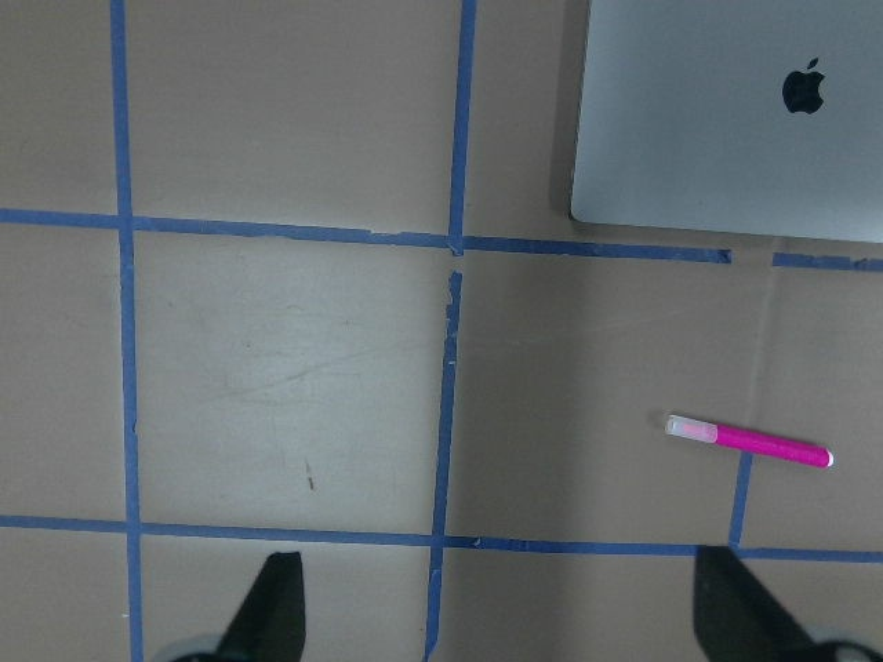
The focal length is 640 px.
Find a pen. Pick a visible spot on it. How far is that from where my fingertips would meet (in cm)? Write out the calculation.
Where the fingertips would meet: pixel (494, 563), depth ≈ 16.0 cm
Pen: pixel (748, 439), depth ≈ 48.6 cm
Ahead = object depth - fingertip depth = 48.6 - 16.0 = 32.6 cm
Right of the fingertips ≈ 21.8 cm
Down from the fingertips ≈ 2.3 cm
Distance = √(ahead² + right² + down²) = √(32.6² + 21.8² + 2.3²) = 39.3 cm
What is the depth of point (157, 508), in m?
0.494
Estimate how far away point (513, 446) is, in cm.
49.2
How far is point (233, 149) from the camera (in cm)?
44.6
